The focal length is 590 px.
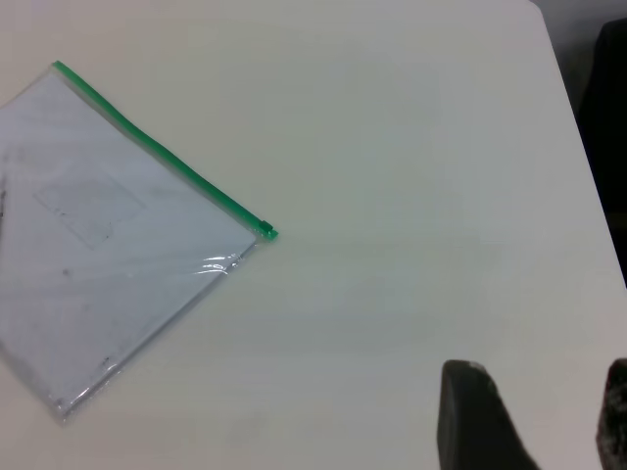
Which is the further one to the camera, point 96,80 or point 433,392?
point 96,80

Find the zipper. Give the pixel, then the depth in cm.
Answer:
[158,147], 59.4 cm

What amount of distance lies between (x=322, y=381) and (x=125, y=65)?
16.10 inches

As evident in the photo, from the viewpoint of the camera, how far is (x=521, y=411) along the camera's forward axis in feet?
1.528

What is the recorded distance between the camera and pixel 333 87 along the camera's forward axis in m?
0.638

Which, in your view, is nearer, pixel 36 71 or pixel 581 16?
pixel 36 71

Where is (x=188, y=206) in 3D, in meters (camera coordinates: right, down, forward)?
(-0.113, -0.032, 0.562)

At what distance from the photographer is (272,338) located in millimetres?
496

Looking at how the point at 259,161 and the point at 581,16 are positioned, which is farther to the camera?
the point at 581,16

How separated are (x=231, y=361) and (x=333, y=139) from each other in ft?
0.817

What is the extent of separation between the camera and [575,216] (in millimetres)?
556

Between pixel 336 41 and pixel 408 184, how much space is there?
0.206 m

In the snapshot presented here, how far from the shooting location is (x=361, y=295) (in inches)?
20.30

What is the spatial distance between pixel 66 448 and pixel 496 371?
0.338 metres

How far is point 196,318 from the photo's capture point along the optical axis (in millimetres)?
505

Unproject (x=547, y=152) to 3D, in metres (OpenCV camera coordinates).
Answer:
(0.237, -0.087, 0.595)

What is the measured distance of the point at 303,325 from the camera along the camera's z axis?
1.646 feet

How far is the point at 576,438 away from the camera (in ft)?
1.496
